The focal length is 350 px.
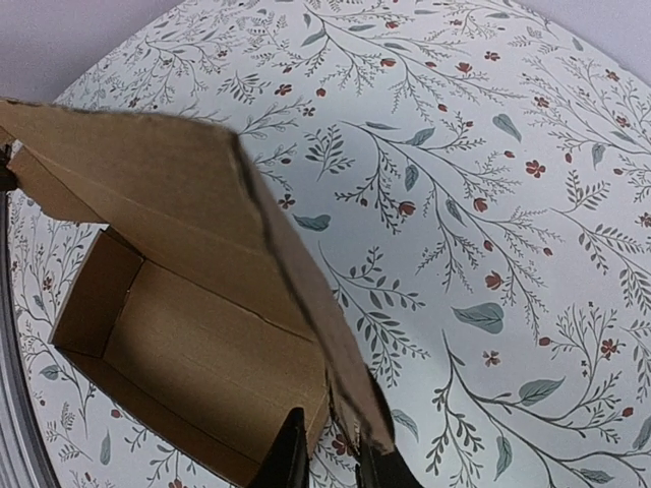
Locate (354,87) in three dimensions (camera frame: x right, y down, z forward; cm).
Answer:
(2.5, -14.1, 29.5)

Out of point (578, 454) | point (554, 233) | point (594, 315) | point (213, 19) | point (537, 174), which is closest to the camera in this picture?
point (578, 454)

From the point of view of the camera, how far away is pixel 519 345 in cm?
18.5

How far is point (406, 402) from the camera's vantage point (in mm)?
186

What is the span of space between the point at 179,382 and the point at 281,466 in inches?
6.86

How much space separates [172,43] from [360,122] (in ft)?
1.124

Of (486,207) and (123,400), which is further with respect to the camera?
(486,207)

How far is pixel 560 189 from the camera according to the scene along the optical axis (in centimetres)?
21.9

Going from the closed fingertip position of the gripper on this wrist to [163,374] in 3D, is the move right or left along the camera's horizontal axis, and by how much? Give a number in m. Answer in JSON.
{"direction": "left", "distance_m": 0.114}

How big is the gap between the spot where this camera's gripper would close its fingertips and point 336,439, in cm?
11.1

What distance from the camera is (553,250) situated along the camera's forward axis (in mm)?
203

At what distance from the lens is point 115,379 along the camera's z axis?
0.197 metres

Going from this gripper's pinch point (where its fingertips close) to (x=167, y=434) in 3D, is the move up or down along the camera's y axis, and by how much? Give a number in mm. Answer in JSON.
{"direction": "down", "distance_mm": 55}

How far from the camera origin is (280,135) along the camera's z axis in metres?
0.286

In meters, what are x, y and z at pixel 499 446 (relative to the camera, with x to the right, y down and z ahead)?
(0.102, 0.121, 0.162)

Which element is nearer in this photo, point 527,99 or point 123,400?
point 123,400

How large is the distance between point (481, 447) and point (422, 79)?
29.5 centimetres

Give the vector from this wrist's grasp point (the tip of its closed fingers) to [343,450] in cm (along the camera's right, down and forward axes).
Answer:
(0.8, 7.1, 8.6)

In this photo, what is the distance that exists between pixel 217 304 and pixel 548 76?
0.358 metres

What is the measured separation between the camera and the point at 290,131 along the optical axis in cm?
28.6

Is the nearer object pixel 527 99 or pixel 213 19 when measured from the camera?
pixel 527 99

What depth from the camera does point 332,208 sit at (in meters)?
0.247

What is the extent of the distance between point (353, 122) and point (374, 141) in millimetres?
29

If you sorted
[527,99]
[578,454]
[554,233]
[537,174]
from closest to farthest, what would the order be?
[578,454]
[554,233]
[537,174]
[527,99]

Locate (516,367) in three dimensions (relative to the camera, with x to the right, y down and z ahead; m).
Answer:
(0.115, 0.076, 0.180)

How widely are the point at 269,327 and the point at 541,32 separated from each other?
0.419 meters

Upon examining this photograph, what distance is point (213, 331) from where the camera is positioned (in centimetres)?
21.4
